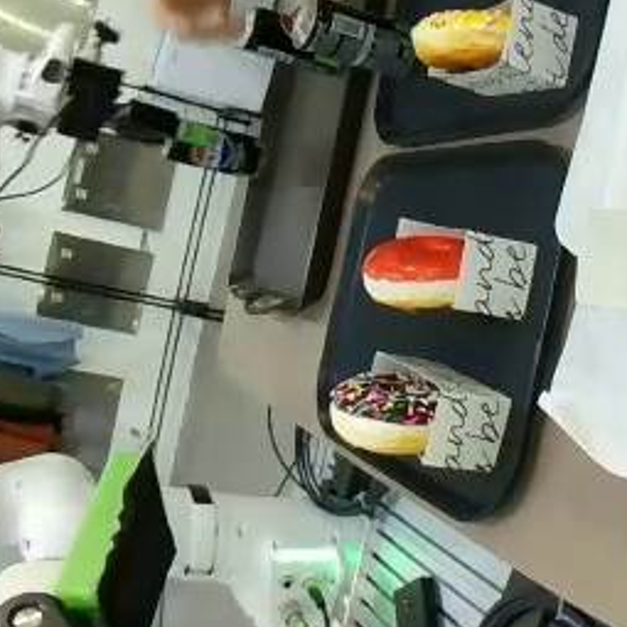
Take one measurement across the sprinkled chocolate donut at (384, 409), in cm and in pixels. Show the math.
True size ≈ 5.0 cm
Edge pixels: (383, 374), (383, 453)
Apparent size = 453 - 374 = 79 px
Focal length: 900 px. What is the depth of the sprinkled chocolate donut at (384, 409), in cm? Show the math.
Distance = focal length × true size / apparent size = 900 × 5.0 / 79 = 57.0 cm
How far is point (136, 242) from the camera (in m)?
4.046
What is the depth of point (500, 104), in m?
0.643
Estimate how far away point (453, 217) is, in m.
0.663
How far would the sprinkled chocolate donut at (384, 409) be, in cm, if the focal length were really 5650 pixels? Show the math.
Distance = focal length × true size / apparent size = 5650 × 5.0 / 79 = 357.6 cm
